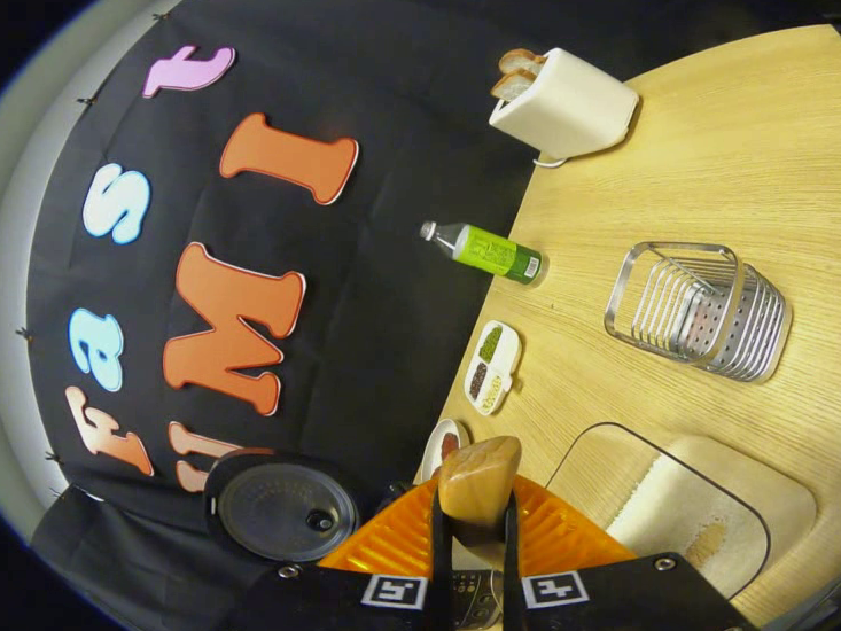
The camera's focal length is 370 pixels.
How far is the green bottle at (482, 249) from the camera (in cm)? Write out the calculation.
True size ~ 20.0 cm
Endpoints: (421, 229), (541, 269)
Apparent size = sqrt((541 - 421)**2 + (269 - 229)**2) = 126 px
Depth = focal length * true size / apparent size = 370 * 20.0 / 126 = 58.7 cm
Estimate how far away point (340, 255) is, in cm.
74.6
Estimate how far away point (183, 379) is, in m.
0.701
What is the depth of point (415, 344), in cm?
84.6
